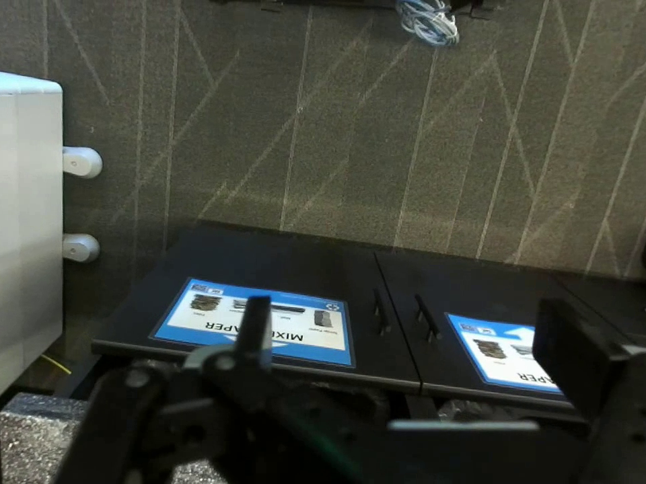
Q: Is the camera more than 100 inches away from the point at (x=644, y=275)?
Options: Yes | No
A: No
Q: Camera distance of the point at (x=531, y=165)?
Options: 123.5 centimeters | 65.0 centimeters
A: 123.5 centimeters
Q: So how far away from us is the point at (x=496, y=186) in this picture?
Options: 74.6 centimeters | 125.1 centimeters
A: 125.1 centimeters
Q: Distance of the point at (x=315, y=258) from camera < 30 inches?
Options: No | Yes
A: No
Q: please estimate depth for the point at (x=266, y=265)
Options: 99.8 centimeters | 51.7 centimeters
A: 99.8 centimeters
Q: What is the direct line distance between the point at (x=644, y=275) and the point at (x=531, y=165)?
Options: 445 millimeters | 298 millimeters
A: 445 millimeters
